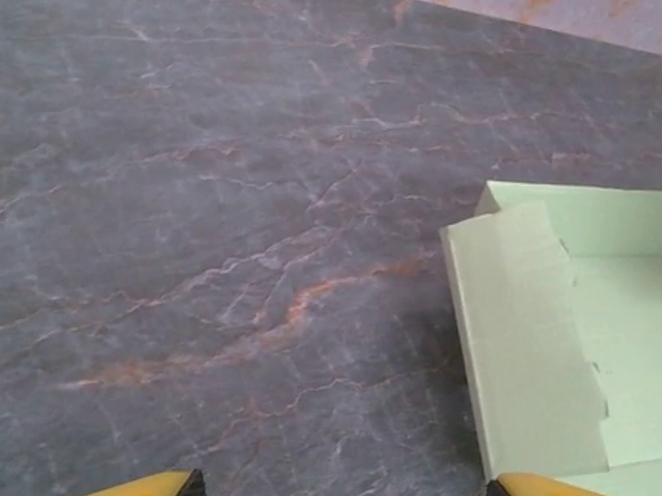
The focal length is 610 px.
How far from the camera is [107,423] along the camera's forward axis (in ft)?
0.710

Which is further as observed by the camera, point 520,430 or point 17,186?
point 17,186

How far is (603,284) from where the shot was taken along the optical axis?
0.304 m

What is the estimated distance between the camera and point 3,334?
8.87 inches

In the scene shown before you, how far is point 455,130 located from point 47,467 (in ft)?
0.938

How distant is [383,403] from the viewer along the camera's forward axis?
0.252 metres

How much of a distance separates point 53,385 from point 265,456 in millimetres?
82

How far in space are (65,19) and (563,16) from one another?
0.372 m

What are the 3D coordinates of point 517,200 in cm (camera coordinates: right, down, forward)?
(7.8, -2.0, 25.6)

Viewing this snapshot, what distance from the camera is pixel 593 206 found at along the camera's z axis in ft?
0.915

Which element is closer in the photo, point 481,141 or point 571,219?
point 571,219

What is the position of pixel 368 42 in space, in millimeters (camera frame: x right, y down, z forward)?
(25, -136, 409)

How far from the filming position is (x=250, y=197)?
0.983 feet

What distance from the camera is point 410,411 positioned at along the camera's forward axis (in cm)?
25.3

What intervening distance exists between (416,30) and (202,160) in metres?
0.212

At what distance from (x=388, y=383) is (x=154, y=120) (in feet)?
0.578

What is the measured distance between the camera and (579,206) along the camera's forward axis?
276mm

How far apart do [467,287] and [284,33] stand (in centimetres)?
23.6

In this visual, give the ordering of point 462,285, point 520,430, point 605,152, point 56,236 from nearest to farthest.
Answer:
point 520,430
point 462,285
point 56,236
point 605,152

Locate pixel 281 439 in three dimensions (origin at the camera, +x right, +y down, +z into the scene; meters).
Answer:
(-0.019, 0.073, 0.230)

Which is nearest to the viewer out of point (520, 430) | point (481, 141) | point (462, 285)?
point (520, 430)

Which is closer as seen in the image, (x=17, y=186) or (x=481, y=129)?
(x=17, y=186)

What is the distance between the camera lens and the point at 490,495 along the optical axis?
0.291 ft
